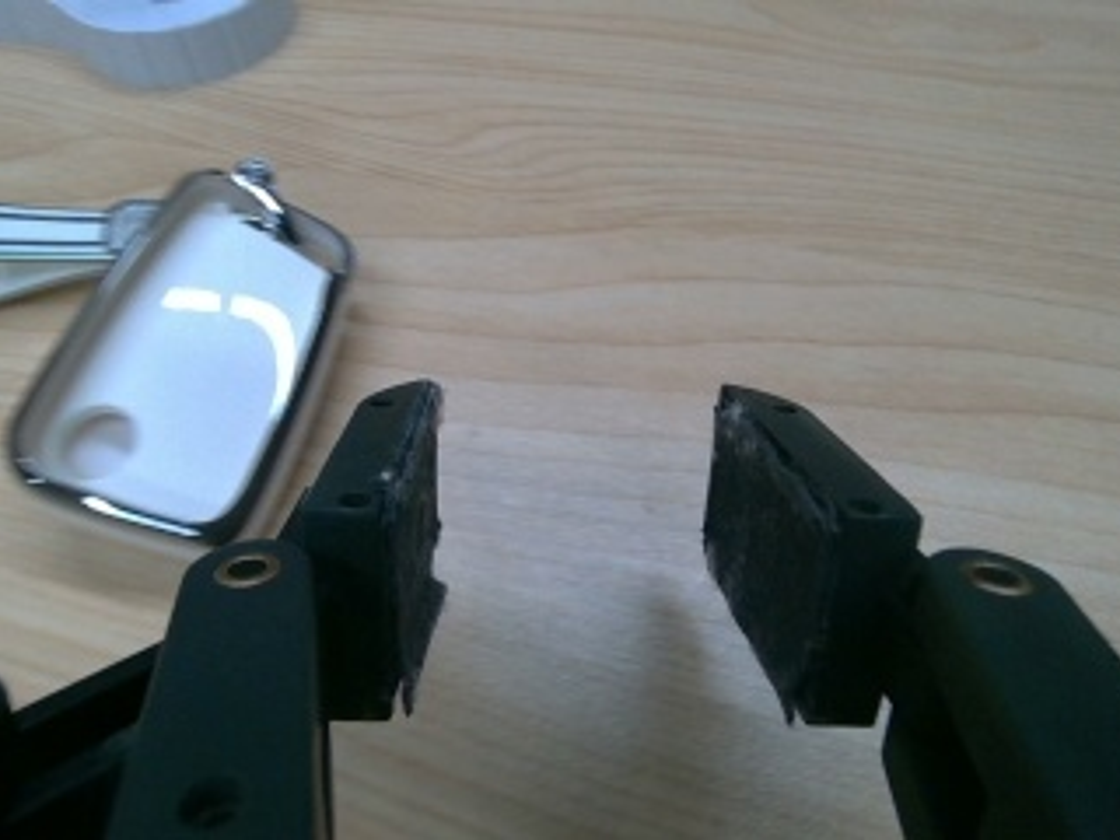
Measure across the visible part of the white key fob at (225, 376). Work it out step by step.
Actual span ≈ 4.3 cm
Endpoints: (92, 295), (301, 423)
Span in pixels = √((301 - 92)² + (423 - 295)²) = 245 px
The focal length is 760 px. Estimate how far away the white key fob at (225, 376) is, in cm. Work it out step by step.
Distance from the camera = focal length · actual span / span in pixels = 760 · 4.3 / 245 = 13.3 cm
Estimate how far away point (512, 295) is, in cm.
15.5
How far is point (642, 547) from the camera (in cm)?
12.5
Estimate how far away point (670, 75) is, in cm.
19.7
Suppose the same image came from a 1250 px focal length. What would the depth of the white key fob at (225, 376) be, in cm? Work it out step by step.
Distance from the camera = focal length · actual span / span in pixels = 1250 · 4.3 / 245 = 21.9 cm
